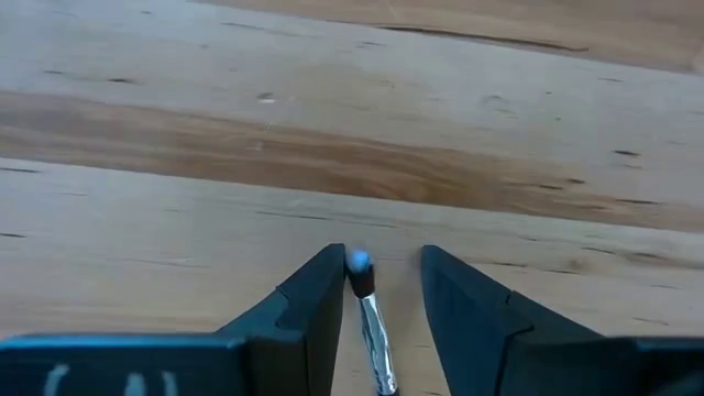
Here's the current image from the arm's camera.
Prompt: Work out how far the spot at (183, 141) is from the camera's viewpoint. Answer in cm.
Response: ~9.2 centimetres

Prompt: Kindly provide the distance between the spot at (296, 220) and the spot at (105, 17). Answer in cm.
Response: ~6.6 centimetres

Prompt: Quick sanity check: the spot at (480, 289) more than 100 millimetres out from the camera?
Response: no

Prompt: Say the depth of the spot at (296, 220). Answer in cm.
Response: ~10.1 centimetres

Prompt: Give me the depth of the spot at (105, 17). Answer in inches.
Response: ~3.2 inches

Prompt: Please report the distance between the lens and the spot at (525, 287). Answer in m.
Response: ~0.109 metres

